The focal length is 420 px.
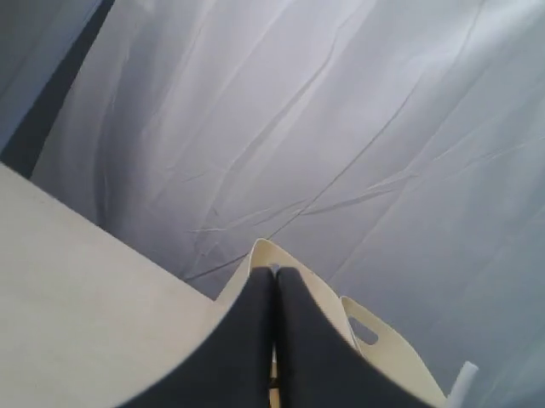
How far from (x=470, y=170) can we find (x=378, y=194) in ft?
0.60

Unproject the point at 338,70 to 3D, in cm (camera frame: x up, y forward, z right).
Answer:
(21.6, 78.8, 12.6)

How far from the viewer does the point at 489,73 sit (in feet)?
2.59

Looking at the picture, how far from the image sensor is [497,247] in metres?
0.88

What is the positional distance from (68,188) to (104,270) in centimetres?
40.5

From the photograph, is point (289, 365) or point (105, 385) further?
point (105, 385)

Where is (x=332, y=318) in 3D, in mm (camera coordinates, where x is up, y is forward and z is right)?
(-212, 668, 97)

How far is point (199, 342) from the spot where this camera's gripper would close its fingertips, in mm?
492

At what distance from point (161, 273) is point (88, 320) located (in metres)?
0.20

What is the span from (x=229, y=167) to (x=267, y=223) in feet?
0.46

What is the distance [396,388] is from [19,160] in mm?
1019

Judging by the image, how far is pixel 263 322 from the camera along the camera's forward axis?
0.09m

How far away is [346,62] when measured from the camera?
0.79 meters

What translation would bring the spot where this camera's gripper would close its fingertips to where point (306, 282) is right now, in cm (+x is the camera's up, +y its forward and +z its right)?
(-14.0, 61.5, 6.1)

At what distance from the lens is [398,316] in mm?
926

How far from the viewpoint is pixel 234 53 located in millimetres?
795

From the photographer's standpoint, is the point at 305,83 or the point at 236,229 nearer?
the point at 305,83

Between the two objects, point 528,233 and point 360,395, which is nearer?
point 360,395

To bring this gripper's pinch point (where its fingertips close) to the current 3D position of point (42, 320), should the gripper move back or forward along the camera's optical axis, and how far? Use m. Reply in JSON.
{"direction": "forward", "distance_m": 0.335}

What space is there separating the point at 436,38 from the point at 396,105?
0.14 metres

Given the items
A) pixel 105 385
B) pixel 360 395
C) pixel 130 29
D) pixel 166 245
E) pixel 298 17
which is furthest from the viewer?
pixel 166 245

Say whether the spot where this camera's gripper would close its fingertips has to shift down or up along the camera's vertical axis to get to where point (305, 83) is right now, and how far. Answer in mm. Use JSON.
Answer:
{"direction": "up", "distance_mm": 224}

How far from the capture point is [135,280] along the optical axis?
630mm

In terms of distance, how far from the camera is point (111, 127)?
2.878ft

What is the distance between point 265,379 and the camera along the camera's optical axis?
67 mm

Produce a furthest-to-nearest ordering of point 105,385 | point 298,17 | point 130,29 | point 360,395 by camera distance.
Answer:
point 130,29 > point 298,17 > point 105,385 > point 360,395

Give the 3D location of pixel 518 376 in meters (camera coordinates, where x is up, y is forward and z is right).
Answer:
(-0.438, 0.968, 0.564)
